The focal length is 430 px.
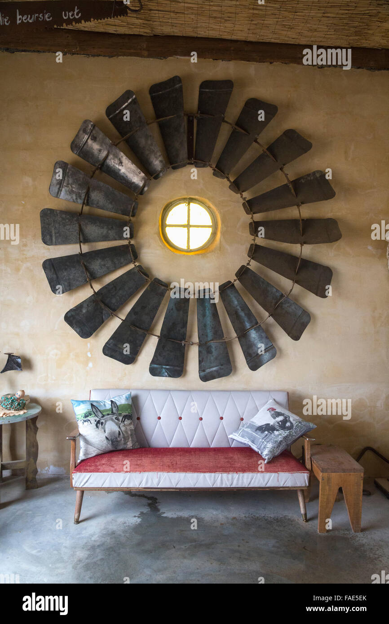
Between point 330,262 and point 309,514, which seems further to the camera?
point 330,262

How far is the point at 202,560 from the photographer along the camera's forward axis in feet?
8.77

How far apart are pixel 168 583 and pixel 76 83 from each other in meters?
3.91

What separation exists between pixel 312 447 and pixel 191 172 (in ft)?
8.57

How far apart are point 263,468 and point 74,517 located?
4.65ft

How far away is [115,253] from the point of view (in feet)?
12.6

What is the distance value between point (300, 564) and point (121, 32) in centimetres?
432

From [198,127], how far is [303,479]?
299 centimetres

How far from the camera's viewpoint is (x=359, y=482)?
3.12 meters

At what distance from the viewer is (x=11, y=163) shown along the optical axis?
3.83 metres

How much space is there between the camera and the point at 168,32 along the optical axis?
376 cm

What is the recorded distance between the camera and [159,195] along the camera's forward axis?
12.8ft

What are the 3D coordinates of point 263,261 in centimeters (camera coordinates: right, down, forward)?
(61, -45, 389)

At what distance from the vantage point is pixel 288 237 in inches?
152

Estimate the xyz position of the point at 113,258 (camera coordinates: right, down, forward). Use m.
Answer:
(-0.71, -0.47, 3.84)

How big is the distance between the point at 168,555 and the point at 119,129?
3.29 metres

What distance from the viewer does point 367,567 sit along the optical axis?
105 inches

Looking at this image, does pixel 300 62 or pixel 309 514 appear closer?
pixel 309 514

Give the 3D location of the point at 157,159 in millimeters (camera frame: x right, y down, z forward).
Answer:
(-320, -1321, 3740)

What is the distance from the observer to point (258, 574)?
2551 millimetres
